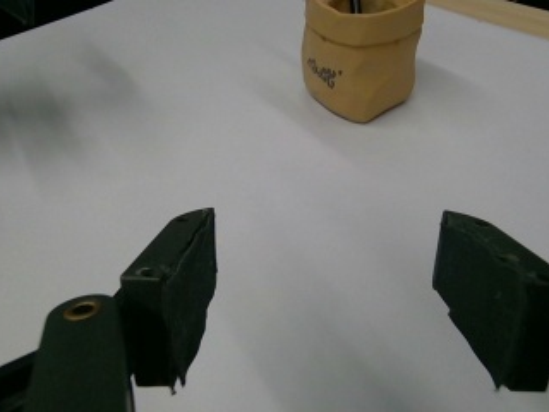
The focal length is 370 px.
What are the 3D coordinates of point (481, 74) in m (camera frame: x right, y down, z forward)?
(0.162, -0.103, 0.284)

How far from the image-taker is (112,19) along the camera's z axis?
471 mm

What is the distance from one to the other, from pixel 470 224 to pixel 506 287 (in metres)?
0.022

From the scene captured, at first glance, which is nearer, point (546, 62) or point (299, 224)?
point (299, 224)

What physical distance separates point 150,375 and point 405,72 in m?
0.242

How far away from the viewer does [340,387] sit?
0.513ft

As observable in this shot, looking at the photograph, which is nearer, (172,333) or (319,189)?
(172,333)

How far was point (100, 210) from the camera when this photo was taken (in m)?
0.251

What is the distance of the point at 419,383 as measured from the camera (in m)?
0.152

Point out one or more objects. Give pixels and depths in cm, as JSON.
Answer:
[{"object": "cup", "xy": [362, 55], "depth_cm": 22.7}]

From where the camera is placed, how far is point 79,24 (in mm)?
473

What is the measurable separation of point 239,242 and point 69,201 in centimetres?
13.3

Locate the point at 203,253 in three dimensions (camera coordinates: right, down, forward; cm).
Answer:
(-1.7, 1.1, 8.9)

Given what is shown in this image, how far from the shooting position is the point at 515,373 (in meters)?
0.069

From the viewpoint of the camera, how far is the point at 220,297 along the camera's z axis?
0.636 ft

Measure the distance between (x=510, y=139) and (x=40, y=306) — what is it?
29.8 centimetres

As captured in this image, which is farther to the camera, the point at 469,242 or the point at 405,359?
the point at 405,359

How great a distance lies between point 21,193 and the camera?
277mm
